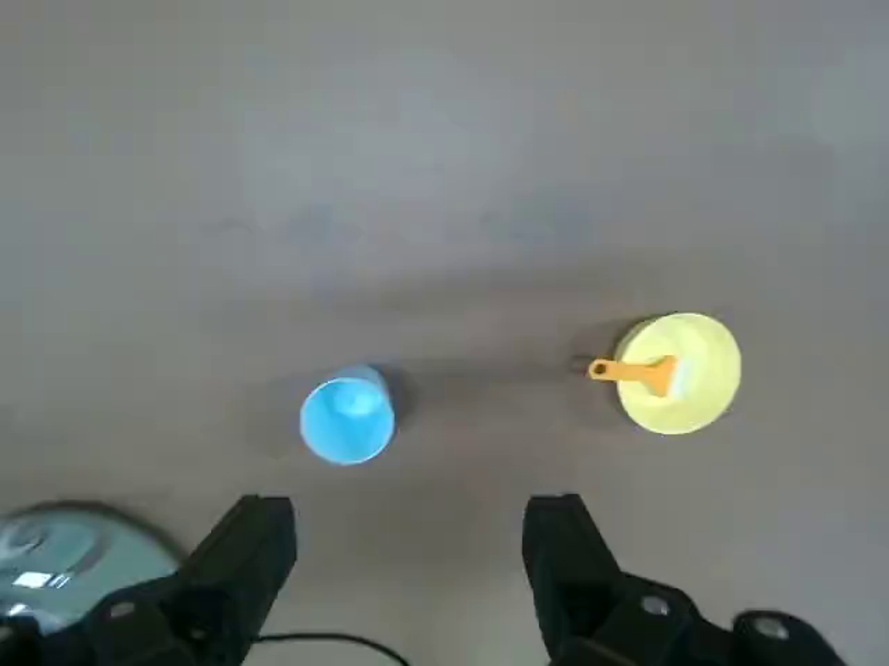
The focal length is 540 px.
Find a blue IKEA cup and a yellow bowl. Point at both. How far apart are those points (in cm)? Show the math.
Blue IKEA cup: pixel (347, 416), depth ≈ 52.3 cm
Yellow bowl: pixel (699, 340), depth ≈ 53.3 cm
Offset in the image plane ≈ 35.5 cm
Depth offset = 53.3 - 52.3 = 1.0 cm
Total distance = √(offset in the image plane² + depth offset²) = √(35.5² + 1.0²) = 35.5 cm
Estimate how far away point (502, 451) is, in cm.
55.3
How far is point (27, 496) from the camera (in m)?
0.53
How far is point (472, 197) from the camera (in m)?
0.49
